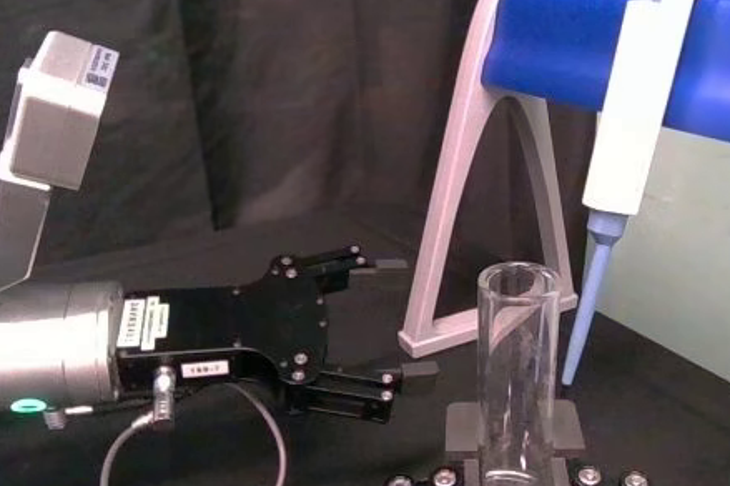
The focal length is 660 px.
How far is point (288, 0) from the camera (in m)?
0.708
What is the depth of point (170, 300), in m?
0.329
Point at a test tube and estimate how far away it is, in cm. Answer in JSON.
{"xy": [526, 328], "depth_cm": 13.4}
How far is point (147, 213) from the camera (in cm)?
70.2
